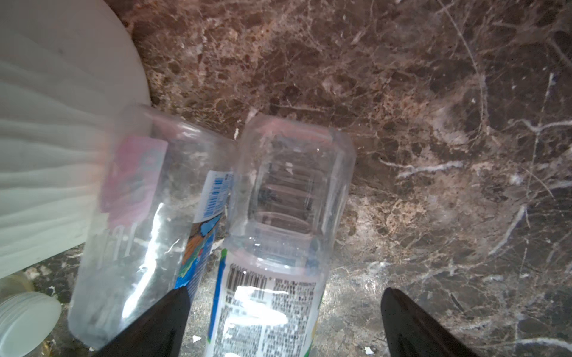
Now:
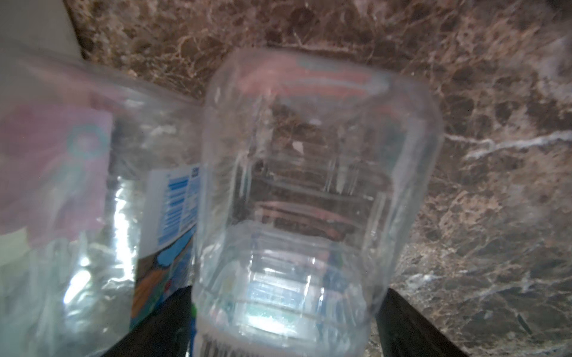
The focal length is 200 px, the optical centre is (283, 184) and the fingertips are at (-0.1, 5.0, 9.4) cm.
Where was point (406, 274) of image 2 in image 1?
[367, 262]
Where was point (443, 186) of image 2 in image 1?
[385, 195]
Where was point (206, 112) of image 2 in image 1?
[231, 144]
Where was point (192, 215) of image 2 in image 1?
[221, 205]
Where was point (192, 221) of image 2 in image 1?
[220, 209]
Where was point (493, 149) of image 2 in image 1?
[414, 171]
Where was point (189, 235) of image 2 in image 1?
[217, 218]
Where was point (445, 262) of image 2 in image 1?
[393, 252]
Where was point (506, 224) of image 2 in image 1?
[430, 223]
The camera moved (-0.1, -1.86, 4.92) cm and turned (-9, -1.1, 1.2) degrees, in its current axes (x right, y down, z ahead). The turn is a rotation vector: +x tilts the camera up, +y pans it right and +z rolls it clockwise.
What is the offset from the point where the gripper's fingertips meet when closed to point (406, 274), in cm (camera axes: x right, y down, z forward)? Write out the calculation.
Same point in image 1: (367, 262)
Lens distortion: small
With the camera's turn undone = (367, 262) rotated by (9, 1.1, -1.2) degrees = (369, 226)
Parallax in y = 226 - 274 = -48 px
Pixels from centre = 226 - 184 = 42 px
Depth = (focal length · move down - pixels from centre · move ahead) / parallax = (200 · (-1.86) - 42 · 4.92) / (-48) = (-372 - 206.64) / (-48) = -578.64 / (-48) = 12.1 cm
Right of the camera ≈ 7.4 cm
Down from the camera ≈ 5.1 cm
Offset = (right, down, depth) - fingertips = (7.4, 5.1, 12.1) - (-0.1, 5.0, 9.4) = (7.5, 0.1, 2.7) cm
Between the fingers? no
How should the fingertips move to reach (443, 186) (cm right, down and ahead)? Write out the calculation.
Same point in image 1: (385, 195)
Lens distortion: small
With the camera's turn undone = (385, 195) rotated by (9, 1.1, -1.2) degrees = (390, 161)
Parallax in x = 390 - 443 = -53 px
Pixels from centre = 390 - 283 = 107 px
Depth = (focal length · move right - pixels from centre · move ahead) / parallax = (200 · (-0.1) - 107 · 4.92) / (-53) = (-20 - 526.44) / (-53) = -546.44 / (-53) = 10.3 cm
Right of the camera = (x - centre x) · depth / focal length = (443 - 283) · 10.3 / 200 = 8.2 cm
Down from the camera = (y - centre y) · depth / focal length = (186 - 184) · 10.3 / 200 = 0.1 cm
Offset = (right, down, depth) - fingertips = (8.2, 0.1, 10.3) - (-0.1, 5.0, 9.4) = (8.3, -4.9, 0.9) cm
Between the fingers? no
